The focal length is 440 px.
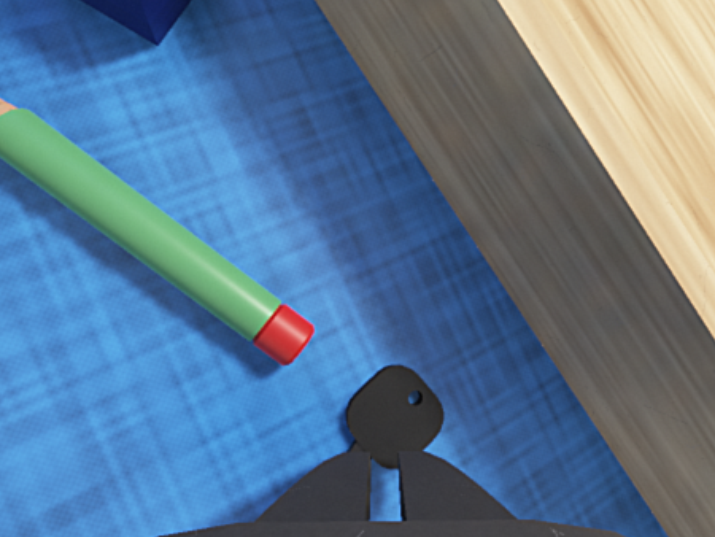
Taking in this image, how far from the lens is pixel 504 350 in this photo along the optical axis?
128mm

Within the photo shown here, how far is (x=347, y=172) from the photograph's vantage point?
0.124 m

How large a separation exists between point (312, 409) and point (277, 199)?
0.056 m

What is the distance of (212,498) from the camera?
0.108m

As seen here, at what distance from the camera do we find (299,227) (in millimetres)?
119

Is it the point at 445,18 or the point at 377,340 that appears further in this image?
the point at 377,340

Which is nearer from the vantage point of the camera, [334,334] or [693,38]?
[334,334]

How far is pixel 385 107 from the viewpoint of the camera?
128 mm

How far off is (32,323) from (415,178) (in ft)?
0.335

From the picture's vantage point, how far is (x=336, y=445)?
0.378 ft

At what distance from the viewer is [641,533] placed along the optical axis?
13.0cm

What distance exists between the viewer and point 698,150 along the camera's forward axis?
14.7 cm

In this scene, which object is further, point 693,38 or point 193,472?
point 693,38

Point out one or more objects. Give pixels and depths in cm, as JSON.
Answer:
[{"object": "marker", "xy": [139, 226], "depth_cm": 10.0}, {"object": "key", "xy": [393, 415], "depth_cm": 11.5}]

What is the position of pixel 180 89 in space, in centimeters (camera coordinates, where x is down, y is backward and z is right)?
(-4.7, -11.7, -4.6)

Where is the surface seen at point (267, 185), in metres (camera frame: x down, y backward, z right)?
(-0.022, -0.119, -0.024)

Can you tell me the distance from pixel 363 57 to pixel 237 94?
0.119 ft

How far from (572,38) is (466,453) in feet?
0.441
